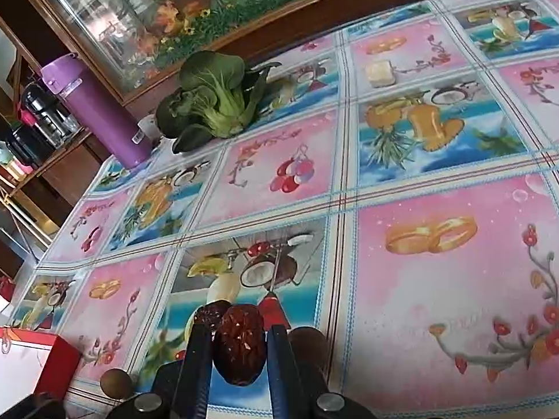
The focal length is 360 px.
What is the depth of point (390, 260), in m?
0.182
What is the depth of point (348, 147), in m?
0.268
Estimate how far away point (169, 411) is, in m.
0.078
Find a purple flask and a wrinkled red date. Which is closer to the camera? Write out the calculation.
Purple flask: at (68, 77), depth ≈ 44.5 cm
Wrinkled red date: at (240, 353), depth ≈ 11.7 cm
Compare the depths: 11.7 < 44.5
Closer: wrinkled red date
